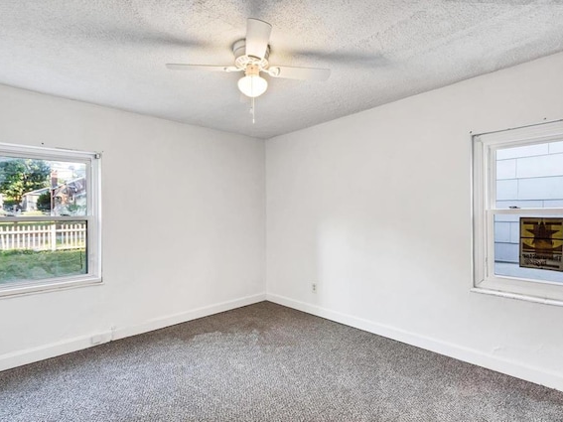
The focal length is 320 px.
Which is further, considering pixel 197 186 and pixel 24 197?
pixel 197 186

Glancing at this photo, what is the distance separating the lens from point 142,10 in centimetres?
170

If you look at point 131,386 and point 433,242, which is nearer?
point 131,386

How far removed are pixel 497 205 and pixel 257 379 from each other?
2368mm

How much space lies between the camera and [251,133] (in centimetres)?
424

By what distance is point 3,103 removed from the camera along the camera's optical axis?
8.84 ft

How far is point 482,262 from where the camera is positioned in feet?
8.40

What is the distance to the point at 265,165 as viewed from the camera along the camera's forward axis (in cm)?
459

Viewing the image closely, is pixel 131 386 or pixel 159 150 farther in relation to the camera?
pixel 159 150

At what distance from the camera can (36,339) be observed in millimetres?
2808

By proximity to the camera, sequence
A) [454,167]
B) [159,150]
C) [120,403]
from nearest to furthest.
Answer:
[120,403] < [454,167] < [159,150]

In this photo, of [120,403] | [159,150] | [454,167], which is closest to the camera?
[120,403]

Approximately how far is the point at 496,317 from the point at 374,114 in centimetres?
214

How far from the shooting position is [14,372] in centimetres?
260

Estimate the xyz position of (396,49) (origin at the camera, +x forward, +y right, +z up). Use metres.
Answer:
(2.09, 0.77, 1.09)

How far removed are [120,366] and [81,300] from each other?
82 centimetres

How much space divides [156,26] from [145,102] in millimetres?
1369

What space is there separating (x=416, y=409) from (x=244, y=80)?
2379 mm

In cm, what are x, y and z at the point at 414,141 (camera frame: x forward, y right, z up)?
(293, 126, 66)

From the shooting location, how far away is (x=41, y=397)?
2247 mm

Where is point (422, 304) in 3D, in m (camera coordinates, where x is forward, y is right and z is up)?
(2.88, 1.31, -0.86)

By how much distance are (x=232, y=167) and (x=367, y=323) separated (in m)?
2.53

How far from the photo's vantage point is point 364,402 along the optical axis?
2.09 meters
